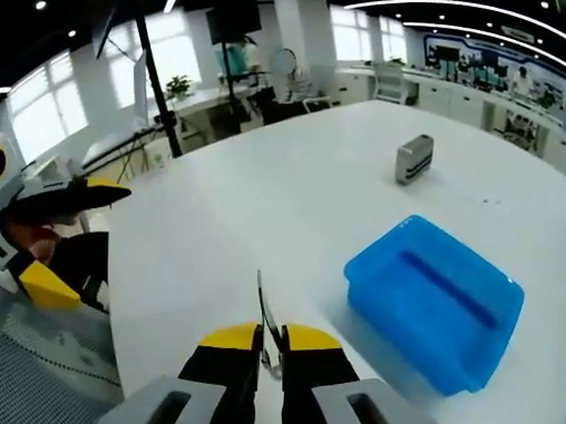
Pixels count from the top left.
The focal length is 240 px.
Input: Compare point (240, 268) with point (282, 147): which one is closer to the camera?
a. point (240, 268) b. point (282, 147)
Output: a
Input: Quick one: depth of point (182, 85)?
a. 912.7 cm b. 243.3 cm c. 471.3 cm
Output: b
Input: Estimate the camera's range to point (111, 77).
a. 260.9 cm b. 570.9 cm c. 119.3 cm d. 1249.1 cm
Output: a
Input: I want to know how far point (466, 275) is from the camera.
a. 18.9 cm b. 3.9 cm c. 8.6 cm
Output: a
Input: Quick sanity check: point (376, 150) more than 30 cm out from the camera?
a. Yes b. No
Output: a
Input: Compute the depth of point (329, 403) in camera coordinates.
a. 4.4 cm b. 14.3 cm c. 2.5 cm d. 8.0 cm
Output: a
